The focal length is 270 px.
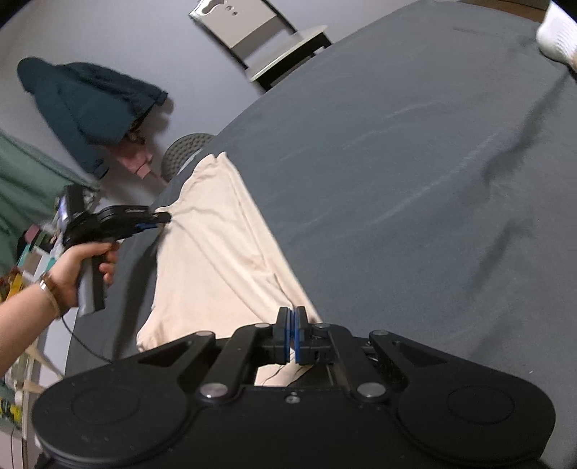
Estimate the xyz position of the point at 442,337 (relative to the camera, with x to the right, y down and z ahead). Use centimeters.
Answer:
(7.6, 4.4, 11.8)

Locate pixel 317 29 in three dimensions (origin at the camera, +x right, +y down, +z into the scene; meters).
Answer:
(0.096, -0.957, 0.859)

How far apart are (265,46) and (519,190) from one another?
5.087 feet

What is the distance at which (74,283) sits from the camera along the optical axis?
0.857 feet

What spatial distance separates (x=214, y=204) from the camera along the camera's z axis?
12.57 inches

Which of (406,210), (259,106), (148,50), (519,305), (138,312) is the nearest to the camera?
(519,305)

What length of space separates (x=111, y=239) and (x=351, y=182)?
32.4 cm

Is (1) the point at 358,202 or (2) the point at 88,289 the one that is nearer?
(1) the point at 358,202

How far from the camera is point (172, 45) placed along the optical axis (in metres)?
1.04

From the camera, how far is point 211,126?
149.1 cm

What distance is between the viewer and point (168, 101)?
128.5cm

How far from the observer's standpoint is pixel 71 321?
727mm

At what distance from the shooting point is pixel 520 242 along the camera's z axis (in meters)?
0.11

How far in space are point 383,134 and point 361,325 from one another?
0.17 meters

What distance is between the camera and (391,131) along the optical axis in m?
0.21

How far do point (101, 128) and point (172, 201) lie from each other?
3.129 feet

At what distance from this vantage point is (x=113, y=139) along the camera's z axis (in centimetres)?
98.3

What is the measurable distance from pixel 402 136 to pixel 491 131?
0.08m

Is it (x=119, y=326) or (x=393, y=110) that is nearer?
(x=393, y=110)

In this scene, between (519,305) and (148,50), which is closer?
(519,305)

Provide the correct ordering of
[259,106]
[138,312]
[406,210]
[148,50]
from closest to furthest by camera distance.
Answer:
1. [406,210]
2. [138,312]
3. [259,106]
4. [148,50]

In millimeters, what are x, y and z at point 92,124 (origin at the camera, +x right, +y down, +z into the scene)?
(-957, -599, 886)

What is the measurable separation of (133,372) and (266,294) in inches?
5.15
